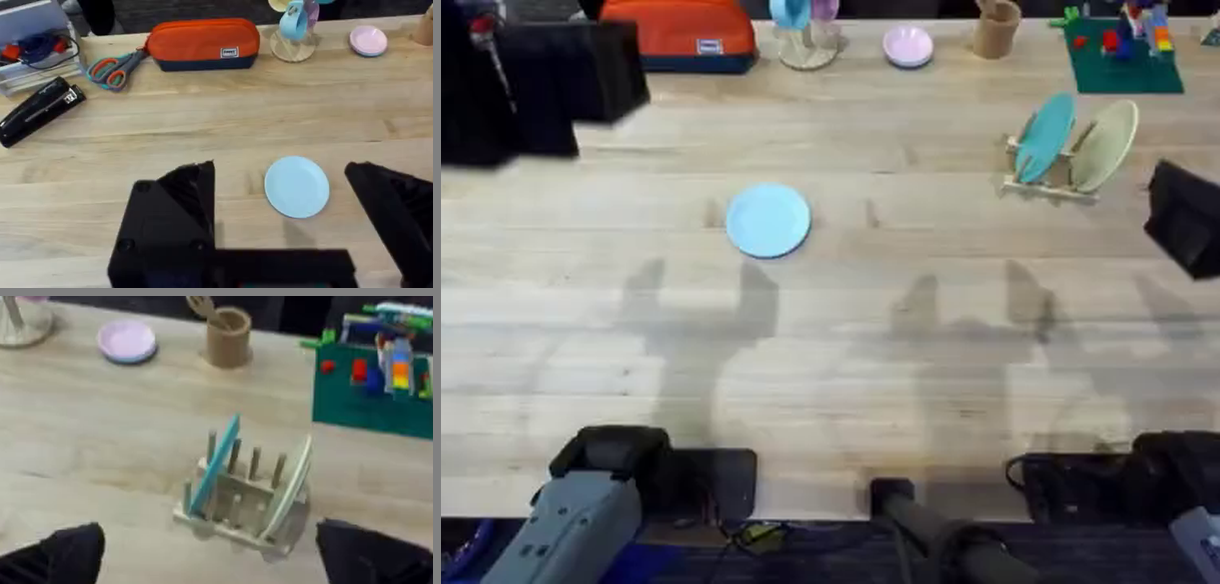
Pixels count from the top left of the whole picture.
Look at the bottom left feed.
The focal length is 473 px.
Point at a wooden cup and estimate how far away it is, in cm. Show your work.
Position in the image: (229, 336)
Opposite edges: (229, 307), (229, 367)
Size in the image = 367 - 307 = 60 px
Real size ≈ 7.9 cm
Distance = focal length · real size / size in the image = 473 · 7.9 / 60 = 62.3 cm
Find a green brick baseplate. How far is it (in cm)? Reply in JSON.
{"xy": [376, 388], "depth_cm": 61.3}
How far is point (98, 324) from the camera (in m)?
0.686
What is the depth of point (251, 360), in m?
0.660
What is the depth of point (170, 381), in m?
0.628
